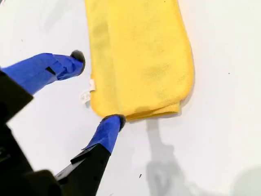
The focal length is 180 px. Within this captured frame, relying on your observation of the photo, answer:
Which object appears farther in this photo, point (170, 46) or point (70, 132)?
point (70, 132)

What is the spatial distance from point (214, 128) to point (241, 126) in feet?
0.078

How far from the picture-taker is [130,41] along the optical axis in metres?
0.241

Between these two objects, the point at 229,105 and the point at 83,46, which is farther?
the point at 83,46

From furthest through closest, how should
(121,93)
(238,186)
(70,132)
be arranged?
(70,132), (121,93), (238,186)

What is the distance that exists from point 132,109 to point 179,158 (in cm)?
7.7

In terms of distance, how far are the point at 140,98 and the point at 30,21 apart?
0.430 metres

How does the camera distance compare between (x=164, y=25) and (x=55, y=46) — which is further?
(x=55, y=46)

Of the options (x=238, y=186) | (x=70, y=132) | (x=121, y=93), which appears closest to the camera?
(x=238, y=186)

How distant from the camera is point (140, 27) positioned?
234 millimetres

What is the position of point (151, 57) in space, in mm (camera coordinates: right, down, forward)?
(24, -48, 221)

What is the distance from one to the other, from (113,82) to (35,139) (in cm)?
25.0

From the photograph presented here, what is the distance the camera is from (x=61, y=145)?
0.339 meters

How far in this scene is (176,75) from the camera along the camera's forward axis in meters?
0.203

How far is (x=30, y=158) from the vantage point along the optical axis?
393mm

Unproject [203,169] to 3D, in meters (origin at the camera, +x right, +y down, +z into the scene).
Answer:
(0.072, 0.073, 0.187)

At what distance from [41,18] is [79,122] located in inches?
11.56

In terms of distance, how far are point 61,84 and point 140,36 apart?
0.197 m

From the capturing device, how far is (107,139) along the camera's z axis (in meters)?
0.109

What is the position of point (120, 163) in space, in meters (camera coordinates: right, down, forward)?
(-0.015, 0.090, 0.252)

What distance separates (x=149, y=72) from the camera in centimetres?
22.0

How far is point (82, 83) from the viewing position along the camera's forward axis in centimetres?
31.9

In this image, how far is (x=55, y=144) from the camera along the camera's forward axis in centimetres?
34.9
